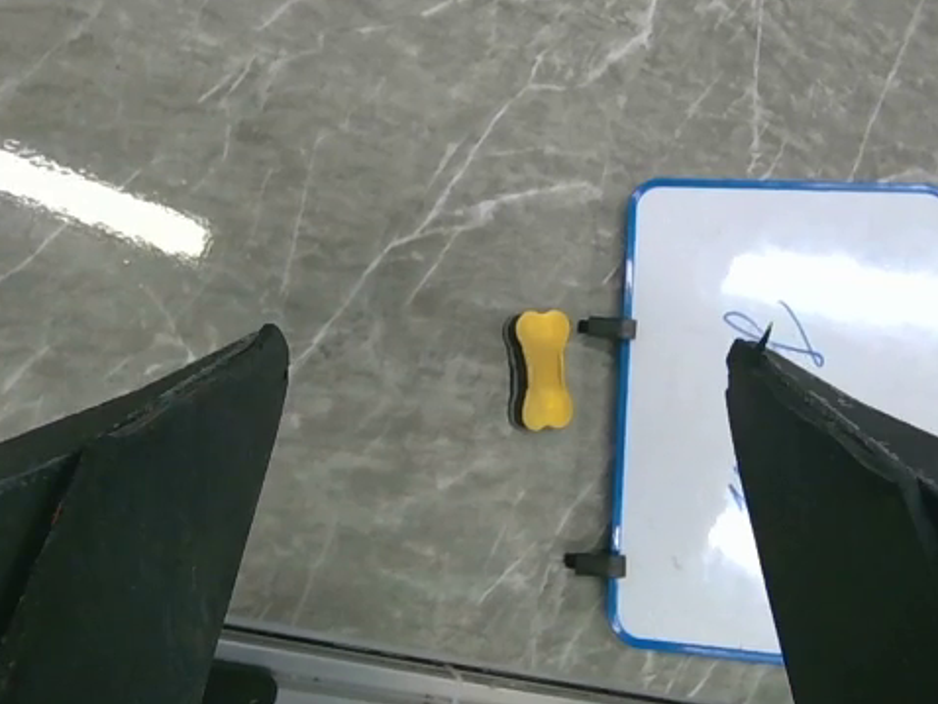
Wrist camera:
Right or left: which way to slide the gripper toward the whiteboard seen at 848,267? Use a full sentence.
Relative to my fingers, the whiteboard seen at 848,267 is on my right.

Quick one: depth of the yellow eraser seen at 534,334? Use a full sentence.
The yellow eraser seen at 534,334 appears at a camera distance of 479 mm.

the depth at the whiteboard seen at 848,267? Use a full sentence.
The whiteboard seen at 848,267 appears at a camera distance of 494 mm.

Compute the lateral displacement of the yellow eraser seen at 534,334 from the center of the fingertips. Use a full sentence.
The lateral move that lines the hand up with the yellow eraser seen at 534,334 is 3 mm to the right.

